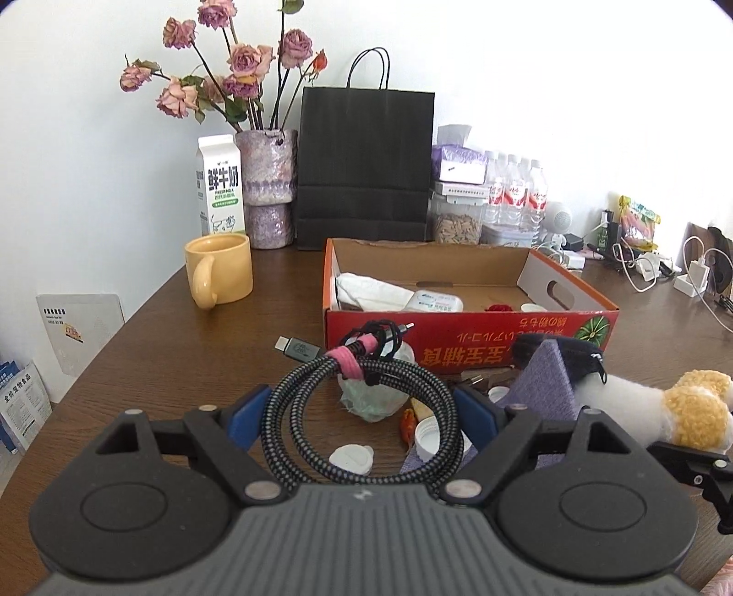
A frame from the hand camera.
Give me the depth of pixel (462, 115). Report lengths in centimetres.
roughly 66.8 cm

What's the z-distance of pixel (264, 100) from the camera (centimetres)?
roughly 61.3 cm

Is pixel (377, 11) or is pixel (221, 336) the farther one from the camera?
pixel (377, 11)

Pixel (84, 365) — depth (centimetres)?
roughly 88.9 cm

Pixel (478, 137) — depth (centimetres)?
roughly 69.1 cm

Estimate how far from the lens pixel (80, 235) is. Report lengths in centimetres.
roughly 70.8 cm

